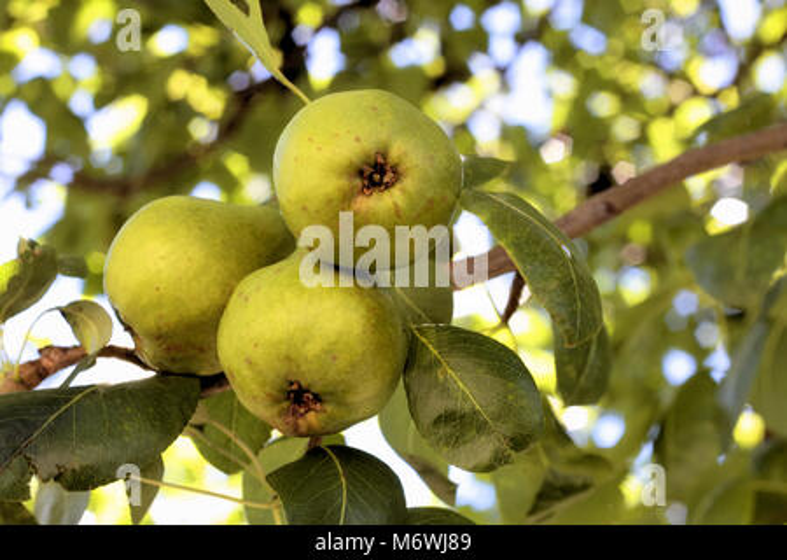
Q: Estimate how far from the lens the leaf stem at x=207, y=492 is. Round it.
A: Estimated at 48 cm.
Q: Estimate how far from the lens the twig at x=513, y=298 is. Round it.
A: Estimated at 59 cm.
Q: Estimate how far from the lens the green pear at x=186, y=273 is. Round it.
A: Estimated at 45 cm.
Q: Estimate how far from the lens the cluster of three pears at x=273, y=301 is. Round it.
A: Estimated at 42 cm.
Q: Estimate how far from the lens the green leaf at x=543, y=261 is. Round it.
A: Estimated at 43 cm.
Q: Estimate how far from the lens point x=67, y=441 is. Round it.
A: Estimated at 42 cm.
